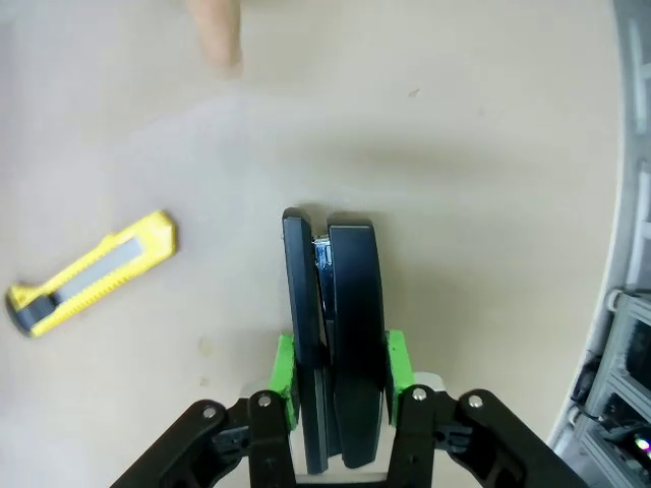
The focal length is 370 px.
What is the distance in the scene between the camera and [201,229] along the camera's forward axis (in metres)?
0.169

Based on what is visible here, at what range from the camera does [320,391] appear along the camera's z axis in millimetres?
143

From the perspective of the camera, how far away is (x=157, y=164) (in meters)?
0.163

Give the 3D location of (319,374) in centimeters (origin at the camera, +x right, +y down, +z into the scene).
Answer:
(-0.3, 4.9, 14.1)

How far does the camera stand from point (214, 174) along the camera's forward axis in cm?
16.3

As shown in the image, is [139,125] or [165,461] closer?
[165,461]

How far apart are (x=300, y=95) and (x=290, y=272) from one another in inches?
3.18

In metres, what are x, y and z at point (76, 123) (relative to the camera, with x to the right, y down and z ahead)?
(-0.135, -0.069, 0.158)

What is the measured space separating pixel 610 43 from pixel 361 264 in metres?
0.199

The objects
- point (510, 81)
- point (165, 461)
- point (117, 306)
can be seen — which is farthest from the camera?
point (117, 306)

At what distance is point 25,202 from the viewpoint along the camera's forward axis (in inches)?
6.62

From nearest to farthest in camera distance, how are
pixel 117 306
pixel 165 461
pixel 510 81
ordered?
pixel 165 461 → pixel 510 81 → pixel 117 306

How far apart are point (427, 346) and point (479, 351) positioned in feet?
0.099

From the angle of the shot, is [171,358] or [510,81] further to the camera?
[171,358]

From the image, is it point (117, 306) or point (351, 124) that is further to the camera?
point (117, 306)

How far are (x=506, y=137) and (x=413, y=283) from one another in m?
0.084

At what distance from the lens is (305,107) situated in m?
0.156

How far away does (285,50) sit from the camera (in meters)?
0.151

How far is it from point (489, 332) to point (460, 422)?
3.67 inches

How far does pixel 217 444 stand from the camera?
3.79 inches

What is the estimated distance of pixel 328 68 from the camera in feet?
0.500

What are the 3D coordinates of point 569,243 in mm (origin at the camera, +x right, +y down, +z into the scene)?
(129, -4, 166)

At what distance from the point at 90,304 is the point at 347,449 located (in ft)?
0.524
